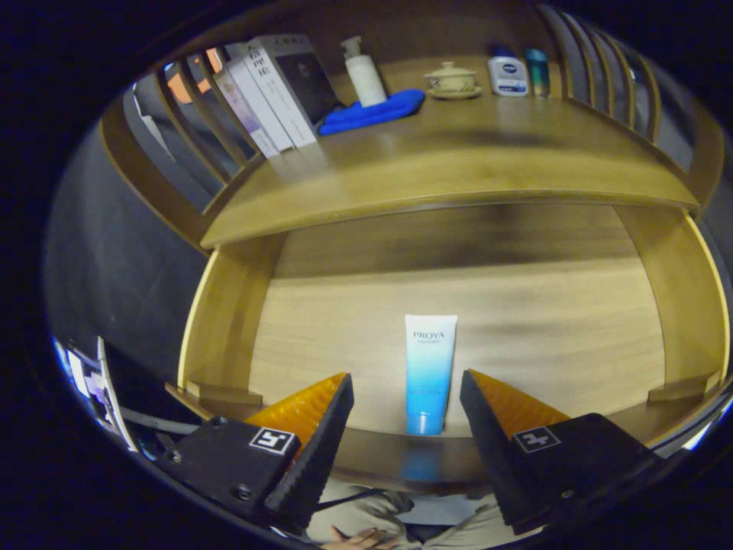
From the camera, how far is the folded blue cloth at (374, 110)? I need it in mm. Just the number. Answer: 256
Looking at this photo, what's the depth of the wooden drawer at (602, 305)? I need it in mm. Just the number. Answer: 156
Tell me the distance between the camera and the white-to-blue tube at (428, 374). I need it in mm. Just the number. Answer: 196
Tell me by how much the surface at (226, 280) is farther from the camera than the surface at (363, 434). I need it in mm. Just the number. Answer: 79
Range to the surface at (524, 327)? I need it in mm. Just the number. Answer: 186
How much farther from the camera is the surface at (302, 154) than the surface at (574, 175)? I need it in mm. Just the number. Answer: 157
What is the distance between the surface at (574, 175) and the surface at (247, 153), measured point to point? I need it in mm. Just the number. Answer: 412
From this vantage point, how far off is the surface at (330, 138)? I need it in mm. Just the number. Answer: 272
